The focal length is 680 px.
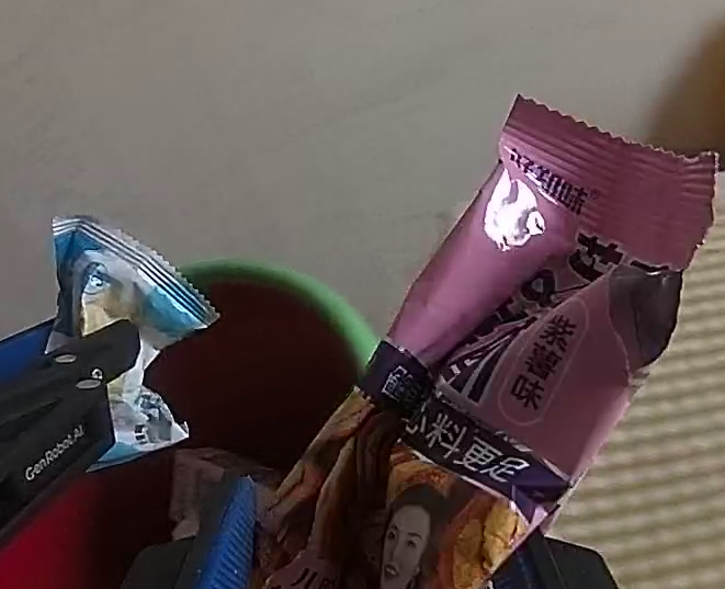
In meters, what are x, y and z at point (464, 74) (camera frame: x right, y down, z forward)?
(0.084, -0.184, 0.538)

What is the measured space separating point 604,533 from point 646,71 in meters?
0.501

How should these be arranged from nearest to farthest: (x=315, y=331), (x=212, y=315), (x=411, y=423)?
(x=411, y=423)
(x=212, y=315)
(x=315, y=331)

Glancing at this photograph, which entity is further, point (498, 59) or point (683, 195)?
point (498, 59)

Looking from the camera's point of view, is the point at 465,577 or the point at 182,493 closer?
the point at 465,577

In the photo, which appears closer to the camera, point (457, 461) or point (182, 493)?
point (457, 461)

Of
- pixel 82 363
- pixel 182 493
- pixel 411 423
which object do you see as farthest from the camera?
pixel 182 493

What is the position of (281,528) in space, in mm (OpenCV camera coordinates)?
(-14, 41, 114)

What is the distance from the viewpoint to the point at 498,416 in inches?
3.78

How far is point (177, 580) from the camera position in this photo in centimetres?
8.5

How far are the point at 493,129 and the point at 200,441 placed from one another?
36.4 cm

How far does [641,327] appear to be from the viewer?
0.088 meters

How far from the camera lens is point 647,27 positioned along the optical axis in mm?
559

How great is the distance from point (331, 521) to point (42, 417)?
0.081 meters

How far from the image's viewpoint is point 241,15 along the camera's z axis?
1.470 feet

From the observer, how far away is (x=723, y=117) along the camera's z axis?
2.182 feet

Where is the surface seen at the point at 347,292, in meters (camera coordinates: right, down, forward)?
(-0.015, -0.002, 0.653)

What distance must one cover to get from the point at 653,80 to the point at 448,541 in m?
0.633

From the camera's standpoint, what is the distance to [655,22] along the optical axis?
558 millimetres

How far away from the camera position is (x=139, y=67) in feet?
1.466

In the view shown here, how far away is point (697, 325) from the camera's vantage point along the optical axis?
0.970 feet

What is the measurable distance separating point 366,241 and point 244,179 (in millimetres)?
138

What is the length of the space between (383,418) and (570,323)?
3.5 cm
